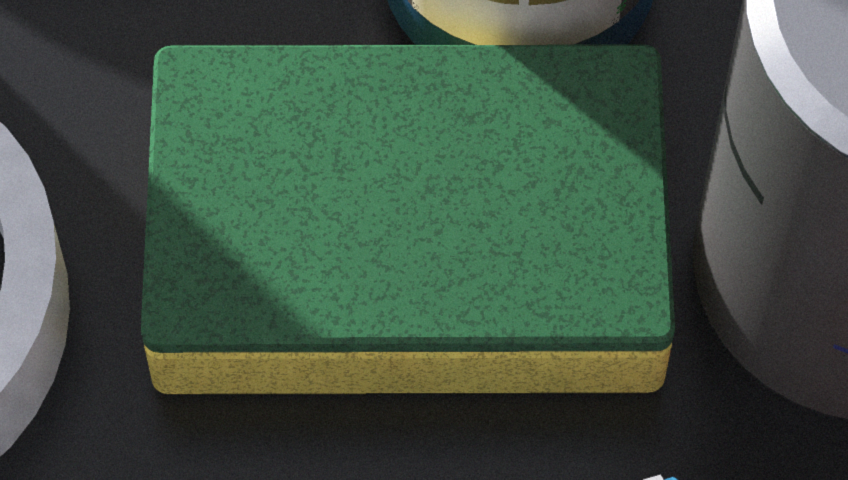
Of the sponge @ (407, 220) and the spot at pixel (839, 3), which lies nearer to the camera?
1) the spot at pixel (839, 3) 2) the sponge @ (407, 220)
1
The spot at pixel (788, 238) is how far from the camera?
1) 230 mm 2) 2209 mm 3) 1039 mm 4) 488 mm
4
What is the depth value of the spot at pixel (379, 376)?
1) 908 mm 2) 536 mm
2
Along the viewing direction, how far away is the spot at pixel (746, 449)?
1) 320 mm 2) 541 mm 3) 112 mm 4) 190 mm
2
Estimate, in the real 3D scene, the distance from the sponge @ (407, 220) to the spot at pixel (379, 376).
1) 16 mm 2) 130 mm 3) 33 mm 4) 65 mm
3
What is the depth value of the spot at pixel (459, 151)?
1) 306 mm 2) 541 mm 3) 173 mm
2
